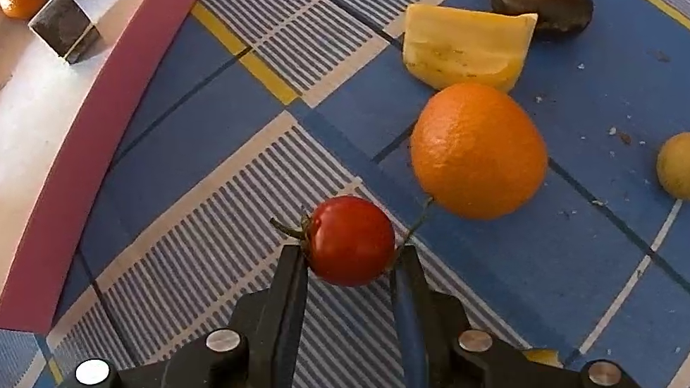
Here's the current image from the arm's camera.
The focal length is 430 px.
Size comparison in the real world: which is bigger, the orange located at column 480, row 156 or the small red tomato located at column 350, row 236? orange
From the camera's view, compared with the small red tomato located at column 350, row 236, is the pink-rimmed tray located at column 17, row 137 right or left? left
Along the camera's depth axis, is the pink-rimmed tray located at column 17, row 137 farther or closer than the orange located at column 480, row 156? farther
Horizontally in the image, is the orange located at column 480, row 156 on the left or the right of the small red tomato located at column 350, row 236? right
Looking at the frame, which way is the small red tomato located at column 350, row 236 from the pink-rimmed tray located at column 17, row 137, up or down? down
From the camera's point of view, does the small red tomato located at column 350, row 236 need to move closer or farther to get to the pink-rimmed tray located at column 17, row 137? farther
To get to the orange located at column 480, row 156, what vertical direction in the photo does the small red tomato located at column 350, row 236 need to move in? up
